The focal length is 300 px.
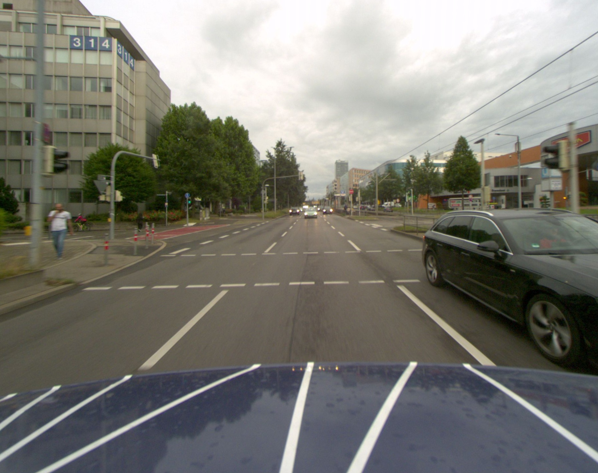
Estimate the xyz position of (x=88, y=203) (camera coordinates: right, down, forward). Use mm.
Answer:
(-24581, -4004, 36464)

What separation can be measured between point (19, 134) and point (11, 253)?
34.3 metres

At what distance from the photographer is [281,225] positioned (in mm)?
27680

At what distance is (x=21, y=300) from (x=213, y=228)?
2105 cm

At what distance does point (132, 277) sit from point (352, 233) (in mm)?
12058

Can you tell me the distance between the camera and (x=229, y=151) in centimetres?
4633

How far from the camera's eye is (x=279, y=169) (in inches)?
2179

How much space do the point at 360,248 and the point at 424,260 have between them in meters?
5.77

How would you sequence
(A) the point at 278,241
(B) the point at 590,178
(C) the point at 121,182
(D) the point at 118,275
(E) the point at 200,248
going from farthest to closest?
(B) the point at 590,178, (C) the point at 121,182, (A) the point at 278,241, (E) the point at 200,248, (D) the point at 118,275

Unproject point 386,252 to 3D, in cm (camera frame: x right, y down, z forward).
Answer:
(311, 52, 1073)

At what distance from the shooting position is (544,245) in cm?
465

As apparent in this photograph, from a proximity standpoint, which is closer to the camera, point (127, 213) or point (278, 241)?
point (278, 241)

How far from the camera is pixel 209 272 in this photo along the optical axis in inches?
336

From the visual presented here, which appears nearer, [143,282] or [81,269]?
[143,282]

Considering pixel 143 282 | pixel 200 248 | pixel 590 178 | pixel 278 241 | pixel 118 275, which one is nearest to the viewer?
pixel 143 282

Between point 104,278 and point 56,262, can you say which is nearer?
point 104,278

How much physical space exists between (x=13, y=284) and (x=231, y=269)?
4421mm

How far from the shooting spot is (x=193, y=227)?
30.3 meters

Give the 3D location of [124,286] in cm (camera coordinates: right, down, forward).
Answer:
(-401, 112, 731)

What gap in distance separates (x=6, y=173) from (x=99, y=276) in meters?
40.0

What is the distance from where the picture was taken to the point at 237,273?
8269 mm

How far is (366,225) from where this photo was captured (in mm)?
23784

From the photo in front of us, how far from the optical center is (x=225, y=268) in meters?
8.90
